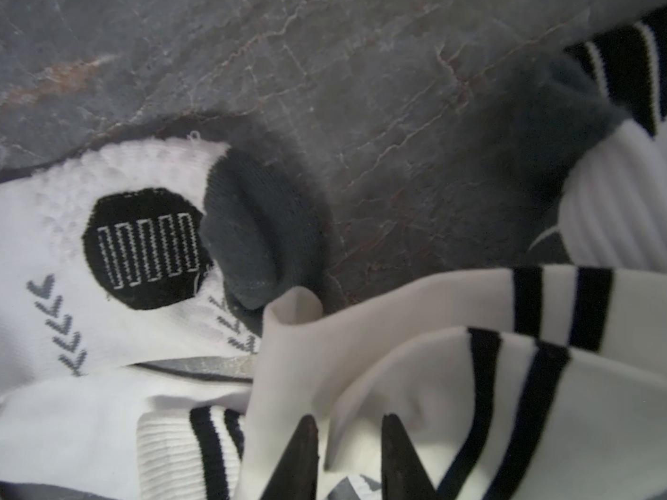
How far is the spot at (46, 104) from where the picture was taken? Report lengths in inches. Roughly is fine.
5 inches.
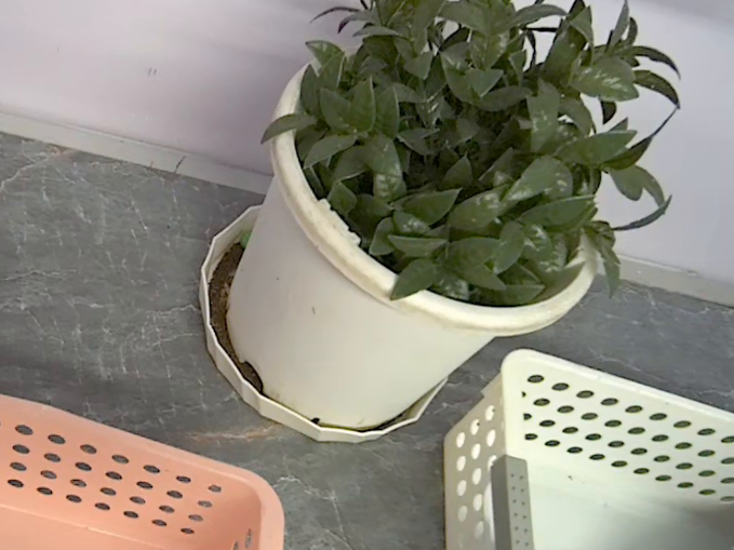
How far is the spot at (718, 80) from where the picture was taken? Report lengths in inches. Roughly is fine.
23 inches.
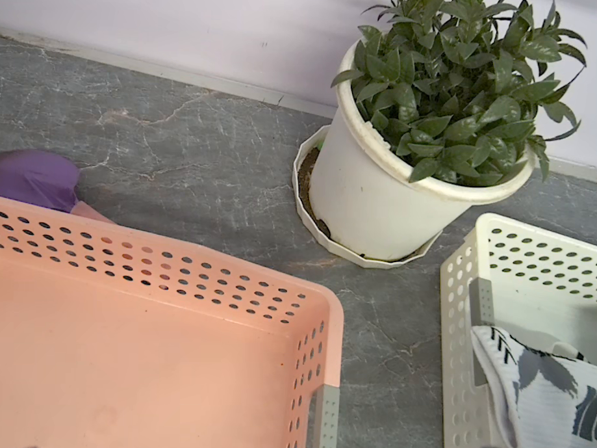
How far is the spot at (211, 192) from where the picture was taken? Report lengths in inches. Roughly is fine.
17 inches.
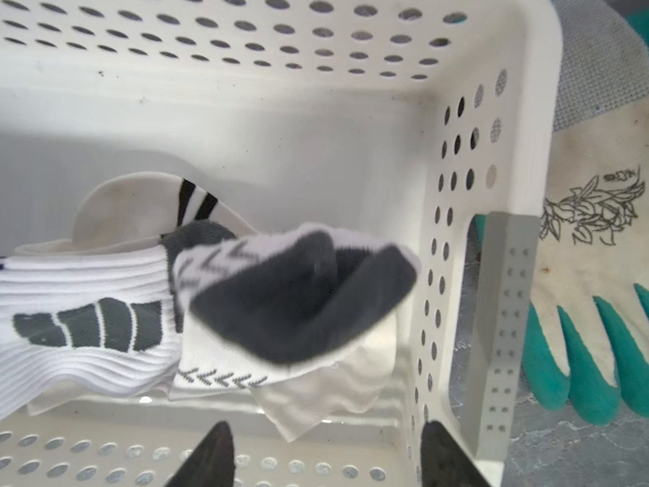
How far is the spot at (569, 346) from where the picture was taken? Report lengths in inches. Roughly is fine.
7 inches.
